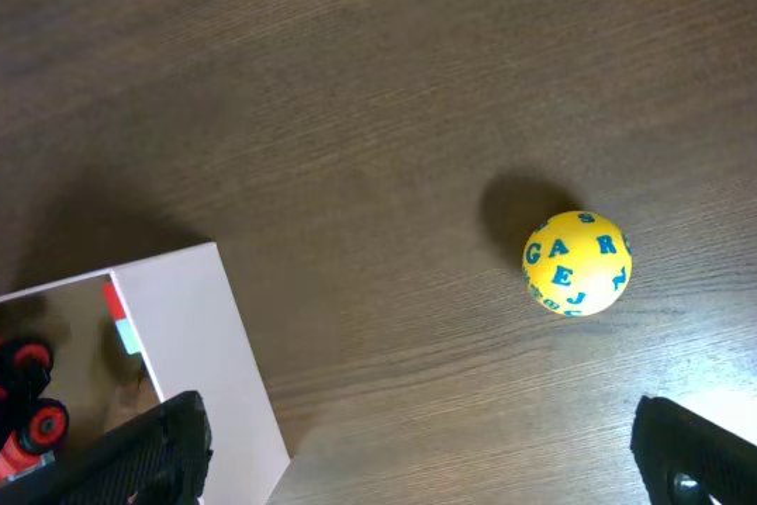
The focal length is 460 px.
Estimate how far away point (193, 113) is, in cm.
32.7
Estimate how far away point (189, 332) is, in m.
0.282
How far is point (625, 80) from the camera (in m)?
0.304
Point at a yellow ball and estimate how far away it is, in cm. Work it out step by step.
Position in the image: (579, 265)
Endpoints: (524, 263), (631, 263)
Size in pixels = 631 - 524 = 107 px
Physical size ≈ 6.2 cm
Depth = focal length * physical size / size in pixels = 460 * 6.2 / 107 = 26.7 cm
